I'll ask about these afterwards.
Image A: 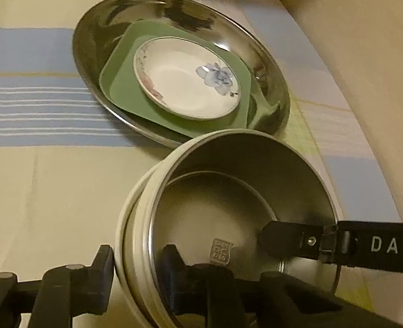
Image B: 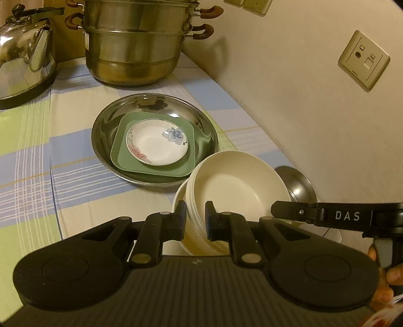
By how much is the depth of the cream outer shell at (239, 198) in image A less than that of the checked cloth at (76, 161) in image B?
69 mm

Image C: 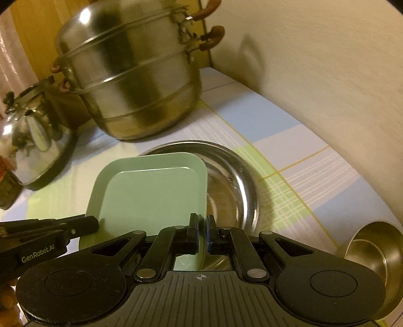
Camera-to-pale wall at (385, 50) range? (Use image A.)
Roughly 386 mm

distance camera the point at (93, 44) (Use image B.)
Roughly 313 mm

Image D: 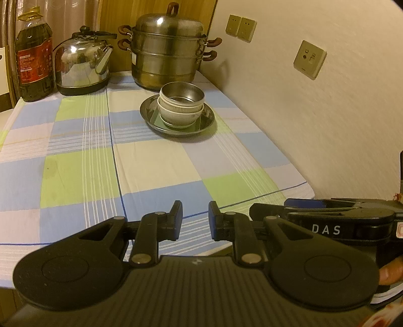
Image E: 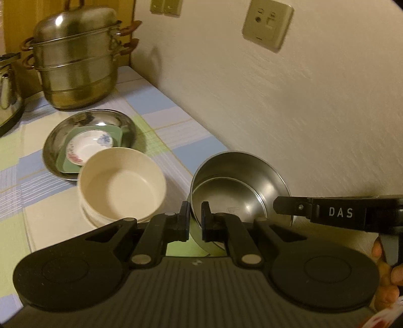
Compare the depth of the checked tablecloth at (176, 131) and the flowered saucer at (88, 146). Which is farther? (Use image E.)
The checked tablecloth

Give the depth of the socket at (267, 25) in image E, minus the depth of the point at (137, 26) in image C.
46 mm

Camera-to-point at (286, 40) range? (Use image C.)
Roughly 245 mm

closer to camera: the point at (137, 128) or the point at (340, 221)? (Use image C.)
The point at (340, 221)

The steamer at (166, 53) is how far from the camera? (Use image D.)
Roughly 552 mm

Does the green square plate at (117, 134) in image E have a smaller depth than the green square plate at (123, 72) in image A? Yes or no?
No

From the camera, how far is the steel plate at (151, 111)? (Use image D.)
Roughly 525 mm

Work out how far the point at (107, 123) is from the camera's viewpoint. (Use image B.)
Roughly 293 mm

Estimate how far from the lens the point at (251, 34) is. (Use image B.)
Roughly 400 mm

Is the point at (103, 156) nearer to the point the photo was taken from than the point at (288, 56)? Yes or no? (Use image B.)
Yes

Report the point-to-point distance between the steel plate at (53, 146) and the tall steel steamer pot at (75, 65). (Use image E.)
Roughly 212 mm

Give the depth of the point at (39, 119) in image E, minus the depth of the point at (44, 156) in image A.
176 mm

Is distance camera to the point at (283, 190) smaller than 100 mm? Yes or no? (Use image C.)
No

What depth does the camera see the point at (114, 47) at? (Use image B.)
Roughly 318 mm

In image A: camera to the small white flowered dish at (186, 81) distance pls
Roughly 313 mm

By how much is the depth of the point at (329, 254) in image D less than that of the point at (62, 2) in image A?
267 mm

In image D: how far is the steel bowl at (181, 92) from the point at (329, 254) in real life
Roughly 515 mm

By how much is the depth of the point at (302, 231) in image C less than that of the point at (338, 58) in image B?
52 mm

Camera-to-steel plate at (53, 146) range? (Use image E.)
Roughly 314 mm

